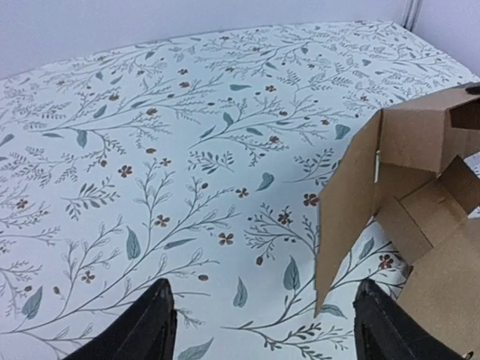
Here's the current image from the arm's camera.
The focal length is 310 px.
- Can you see if the carton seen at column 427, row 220 is left of the fingertips? Write 1 for yes and 0 for no.
- 0
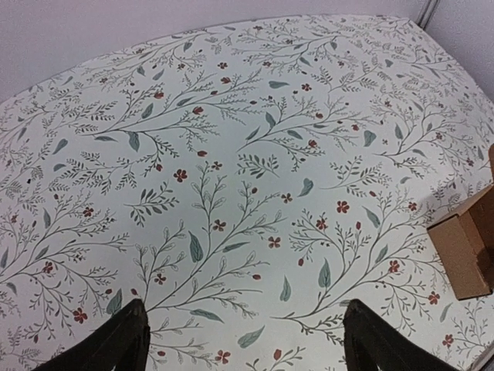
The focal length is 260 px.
- Can you see if the cardboard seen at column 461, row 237 is left of the fingertips? Write 1 for yes and 0 for no.
- 0
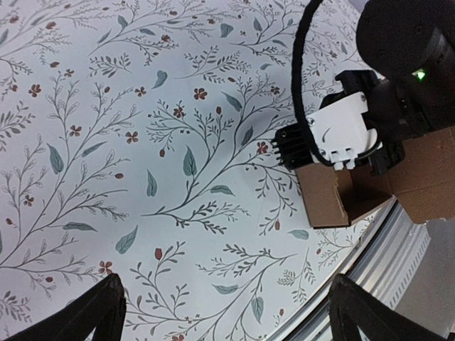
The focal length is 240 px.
- Can you see if the box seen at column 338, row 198 is left of the fingertips? Write 1 for yes and 0 for no.
- 0
